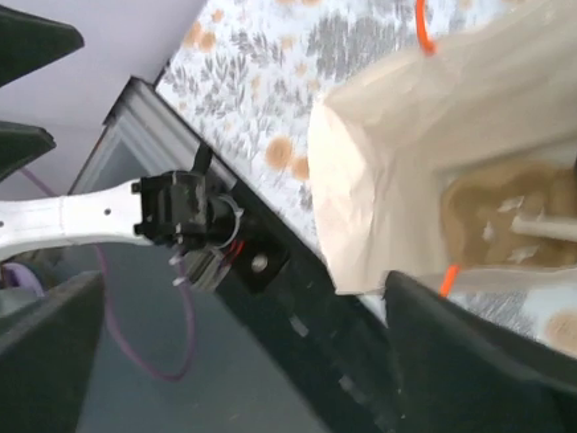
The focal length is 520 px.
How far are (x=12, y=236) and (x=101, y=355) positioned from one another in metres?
0.30

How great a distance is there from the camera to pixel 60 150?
798 mm

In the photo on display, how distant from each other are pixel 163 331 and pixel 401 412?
1.125ft

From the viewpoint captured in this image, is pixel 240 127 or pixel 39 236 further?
pixel 240 127

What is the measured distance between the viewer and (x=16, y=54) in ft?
1.03

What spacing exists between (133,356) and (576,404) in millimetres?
736

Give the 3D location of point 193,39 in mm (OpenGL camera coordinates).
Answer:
(-138, 258, -749)

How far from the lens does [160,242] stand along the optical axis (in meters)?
0.56

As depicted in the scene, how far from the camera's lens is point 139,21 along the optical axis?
2.415ft

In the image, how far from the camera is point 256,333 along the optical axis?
0.63 m

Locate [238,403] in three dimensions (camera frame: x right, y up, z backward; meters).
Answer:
(-0.061, -0.226, -0.626)

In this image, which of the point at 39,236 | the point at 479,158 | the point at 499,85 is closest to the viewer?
the point at 499,85

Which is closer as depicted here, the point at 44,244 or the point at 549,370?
the point at 549,370

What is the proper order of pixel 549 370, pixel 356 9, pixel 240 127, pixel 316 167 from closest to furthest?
pixel 549 370, pixel 316 167, pixel 356 9, pixel 240 127

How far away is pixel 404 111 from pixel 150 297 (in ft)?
1.70

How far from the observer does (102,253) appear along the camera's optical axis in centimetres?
80.0

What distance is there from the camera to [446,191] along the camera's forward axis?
52.3 centimetres

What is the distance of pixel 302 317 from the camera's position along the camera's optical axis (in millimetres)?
596

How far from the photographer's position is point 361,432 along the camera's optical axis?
0.54 meters

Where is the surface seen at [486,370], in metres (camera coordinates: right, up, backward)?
(0.033, -0.026, -0.089)

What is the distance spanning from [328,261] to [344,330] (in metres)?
0.30

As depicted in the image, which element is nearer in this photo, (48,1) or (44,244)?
(44,244)
